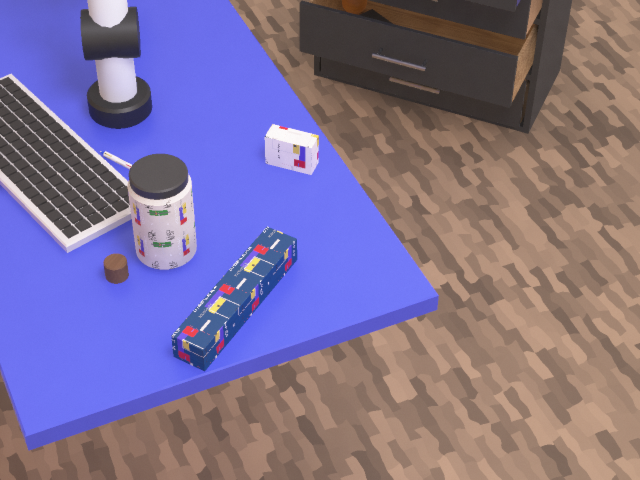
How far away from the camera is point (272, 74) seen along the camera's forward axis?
6.177ft

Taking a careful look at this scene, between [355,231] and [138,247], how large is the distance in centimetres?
28.0

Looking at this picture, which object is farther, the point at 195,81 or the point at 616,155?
the point at 616,155

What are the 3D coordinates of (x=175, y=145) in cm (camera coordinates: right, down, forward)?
(-20.1, -13.1, 176.6)

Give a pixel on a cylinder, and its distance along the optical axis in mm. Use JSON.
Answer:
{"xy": [116, 268], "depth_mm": 1559}

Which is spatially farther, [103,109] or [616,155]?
[616,155]

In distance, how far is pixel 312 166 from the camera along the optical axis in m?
1.718

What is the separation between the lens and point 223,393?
8.451 feet

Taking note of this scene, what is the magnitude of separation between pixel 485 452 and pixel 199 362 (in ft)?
3.738

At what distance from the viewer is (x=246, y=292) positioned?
4.973 ft

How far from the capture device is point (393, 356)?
2649mm

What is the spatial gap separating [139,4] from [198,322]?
28.31 inches

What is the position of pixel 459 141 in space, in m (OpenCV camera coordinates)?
(0.344, -0.243, 3.142)

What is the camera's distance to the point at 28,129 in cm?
176.2

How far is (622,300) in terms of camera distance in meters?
2.767

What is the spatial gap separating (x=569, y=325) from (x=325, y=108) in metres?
0.895

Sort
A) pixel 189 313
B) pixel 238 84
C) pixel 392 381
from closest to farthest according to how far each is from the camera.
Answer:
pixel 189 313
pixel 238 84
pixel 392 381

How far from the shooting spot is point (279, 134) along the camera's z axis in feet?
5.605
